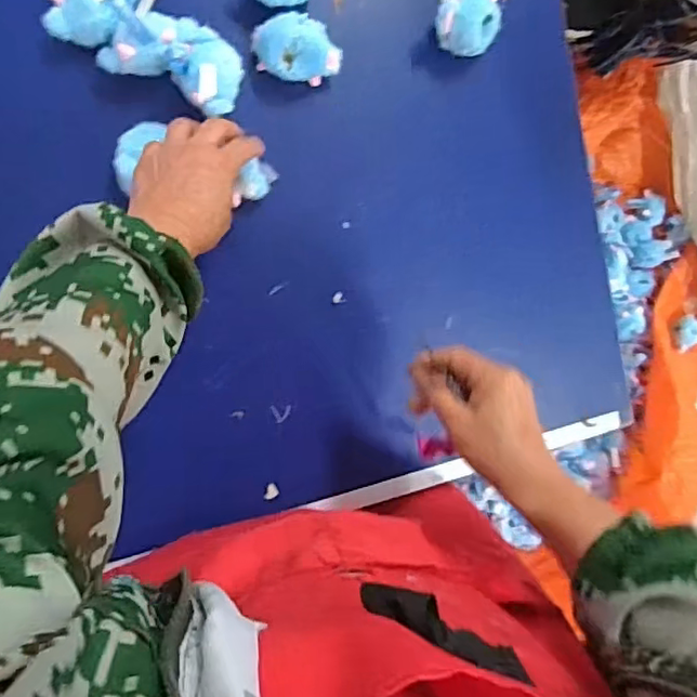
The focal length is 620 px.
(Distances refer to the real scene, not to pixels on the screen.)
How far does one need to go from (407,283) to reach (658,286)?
868 mm

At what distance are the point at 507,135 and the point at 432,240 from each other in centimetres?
12.1

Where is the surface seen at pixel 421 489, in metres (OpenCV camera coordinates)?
(0.068, 0.134, 0.648)

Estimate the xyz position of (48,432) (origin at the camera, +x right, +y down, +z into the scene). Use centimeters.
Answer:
(-11.5, 3.2, 23.4)

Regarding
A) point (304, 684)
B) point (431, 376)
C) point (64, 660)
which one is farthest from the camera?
point (431, 376)

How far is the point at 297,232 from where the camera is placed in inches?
22.02

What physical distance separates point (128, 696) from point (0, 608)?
4.3 centimetres

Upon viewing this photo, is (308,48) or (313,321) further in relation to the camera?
(313,321)

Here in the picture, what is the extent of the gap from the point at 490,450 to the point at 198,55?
0.371m

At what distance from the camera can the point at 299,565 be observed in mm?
411

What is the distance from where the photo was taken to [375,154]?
559 mm

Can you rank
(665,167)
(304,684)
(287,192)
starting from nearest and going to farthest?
(304,684) → (287,192) → (665,167)

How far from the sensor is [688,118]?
1119mm

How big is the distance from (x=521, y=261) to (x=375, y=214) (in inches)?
6.10

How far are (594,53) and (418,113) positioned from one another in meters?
0.405

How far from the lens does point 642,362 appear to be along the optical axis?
1257 millimetres

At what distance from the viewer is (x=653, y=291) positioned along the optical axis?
1.276 meters

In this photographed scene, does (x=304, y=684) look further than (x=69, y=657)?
Yes

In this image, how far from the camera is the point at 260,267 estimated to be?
0.560m

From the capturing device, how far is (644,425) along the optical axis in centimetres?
127.4

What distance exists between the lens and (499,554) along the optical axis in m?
0.518

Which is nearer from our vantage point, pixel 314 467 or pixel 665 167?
pixel 314 467

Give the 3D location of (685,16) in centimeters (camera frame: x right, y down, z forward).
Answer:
(35.2, -35.1, 65.9)
